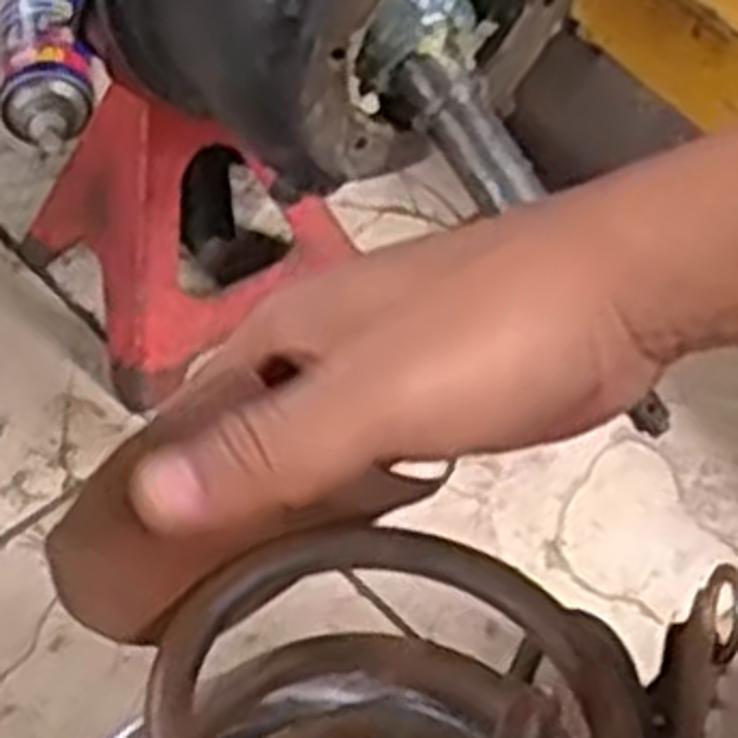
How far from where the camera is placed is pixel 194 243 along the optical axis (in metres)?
0.91

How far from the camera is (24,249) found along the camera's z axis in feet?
3.07

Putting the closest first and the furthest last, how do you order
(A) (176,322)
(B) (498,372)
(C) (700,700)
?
(B) (498,372) → (C) (700,700) → (A) (176,322)

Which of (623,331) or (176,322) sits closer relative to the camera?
(623,331)

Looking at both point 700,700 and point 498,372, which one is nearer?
point 498,372

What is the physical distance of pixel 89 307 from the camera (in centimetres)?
90.9

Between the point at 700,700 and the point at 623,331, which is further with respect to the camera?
the point at 700,700

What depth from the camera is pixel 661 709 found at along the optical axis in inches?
27.75

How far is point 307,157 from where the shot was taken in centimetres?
59.9

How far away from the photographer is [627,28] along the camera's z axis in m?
0.87

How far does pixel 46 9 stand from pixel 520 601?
701 mm

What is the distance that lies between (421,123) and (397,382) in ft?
1.06

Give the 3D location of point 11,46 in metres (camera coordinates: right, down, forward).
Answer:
(-0.239, -0.216, 0.976)

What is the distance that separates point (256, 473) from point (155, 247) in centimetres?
53.1

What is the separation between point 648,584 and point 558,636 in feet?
1.36

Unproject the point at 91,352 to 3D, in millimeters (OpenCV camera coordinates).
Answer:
(-168, -10, 878)

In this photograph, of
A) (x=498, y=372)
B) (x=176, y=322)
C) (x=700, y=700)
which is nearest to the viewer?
(x=498, y=372)

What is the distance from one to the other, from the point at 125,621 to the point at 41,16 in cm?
68.6

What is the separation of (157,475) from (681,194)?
126mm

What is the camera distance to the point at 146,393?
0.86m

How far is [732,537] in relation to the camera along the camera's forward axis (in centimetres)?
81.4

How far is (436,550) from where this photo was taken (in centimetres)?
40.4

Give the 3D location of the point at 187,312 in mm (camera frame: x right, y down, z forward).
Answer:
(-105, -33, 841)
